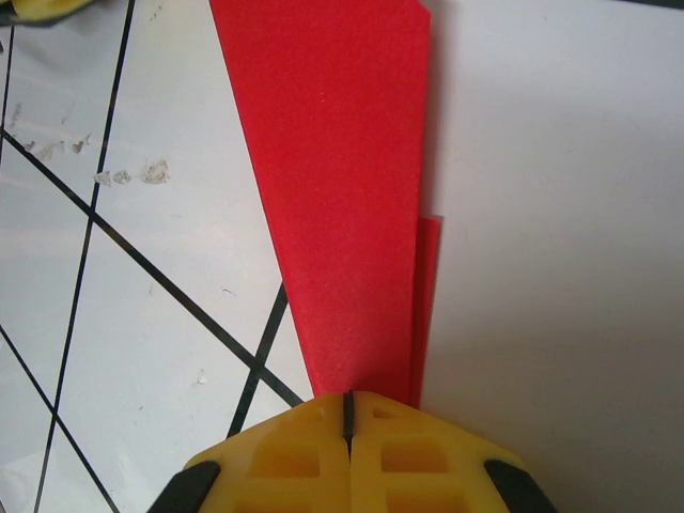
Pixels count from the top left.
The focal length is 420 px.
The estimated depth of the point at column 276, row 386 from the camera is 11.0 cm.
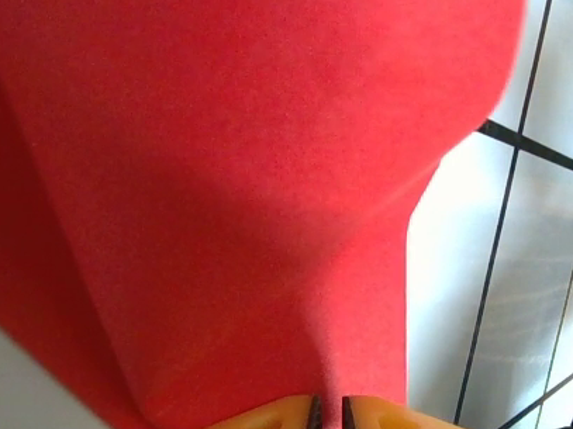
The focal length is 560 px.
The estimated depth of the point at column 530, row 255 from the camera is 18.2 cm.
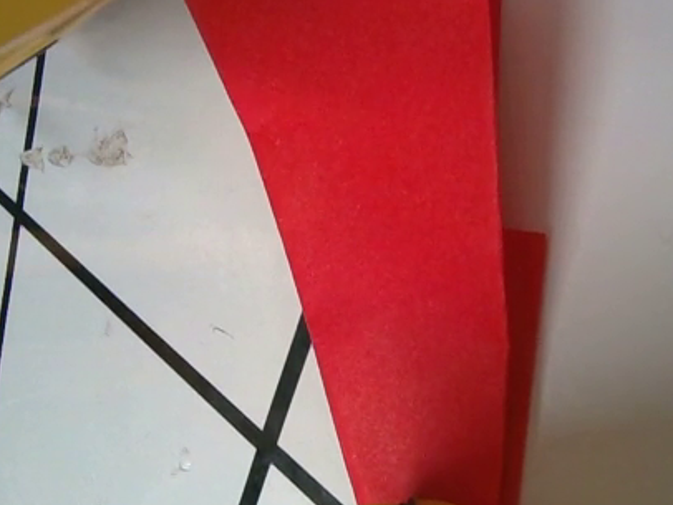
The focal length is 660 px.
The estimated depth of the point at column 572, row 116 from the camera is 7.6 cm.
